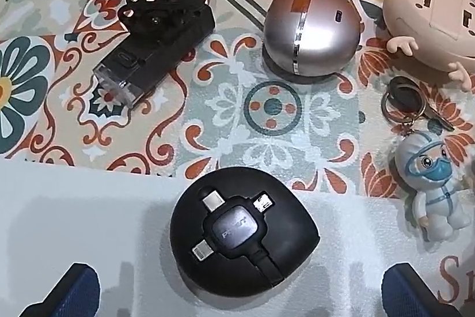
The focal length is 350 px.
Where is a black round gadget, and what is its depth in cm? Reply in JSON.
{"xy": [243, 232], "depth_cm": 13.4}
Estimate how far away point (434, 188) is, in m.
0.145
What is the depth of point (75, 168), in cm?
17.5
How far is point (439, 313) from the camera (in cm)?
7.9
